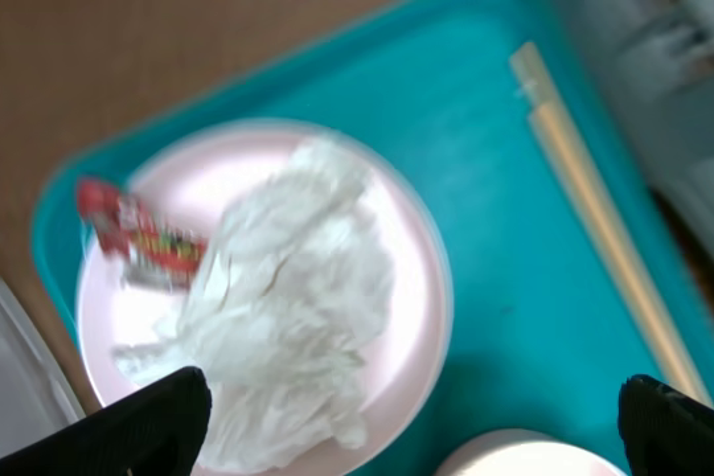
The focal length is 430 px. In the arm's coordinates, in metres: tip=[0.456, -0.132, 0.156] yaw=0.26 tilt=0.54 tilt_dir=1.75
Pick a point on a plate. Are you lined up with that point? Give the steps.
Plate: pixel (220, 163)
Spot straight below the gripper: (401, 322)
Error right in the image ~ -0.104 m
Error up in the image ~ 0.089 m
Image right, in the arm's axes = (cos(yaw), sin(yaw)) = (cos(0.26), sin(0.26)) = (0.966, 0.257)
Image up, in the arm's axes = (-sin(yaw), cos(yaw)) = (-0.257, 0.966)
Move = error right * image right + error up * image up = -0.104 * (0.966, 0.257) + 0.089 * (-0.257, 0.966) = (-0.123, 0.059) m
Target = tip + move = (0.456, -0.132) + (-0.123, 0.059) = (0.333, -0.073) m
Length of the move = sqrt((-0.123)**2 + 0.059**2) = 0.136 m
Lined up (within 0.02 m)? 0.136 >= 0.02, so no
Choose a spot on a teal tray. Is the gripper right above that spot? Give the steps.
Teal tray: pixel (407, 83)
Spot straight below the gripper: (401, 322)
Error right in the image ~ 0.002 m
Error up in the image ~ 0.140 m
Image right, in the arm's axes = (cos(yaw), sin(yaw)) = (cos(0.26), sin(0.26)) = (0.966, 0.257)
Image up, in the arm's axes = (-sin(yaw), cos(yaw)) = (-0.257, 0.966)
Move = error right * image right + error up * image up = 0.002 * (0.966, 0.257) + 0.140 * (-0.257, 0.966) = (-0.034, 0.136) m
Target = tip + move = (0.456, -0.132) + (-0.034, 0.136) = (0.422, 0.004) m
Length of the move = sqrt((-0.034)**2 + 0.136**2) = 0.140 m
Lined up (within 0.02 m)? 0.140 >= 0.02, so no
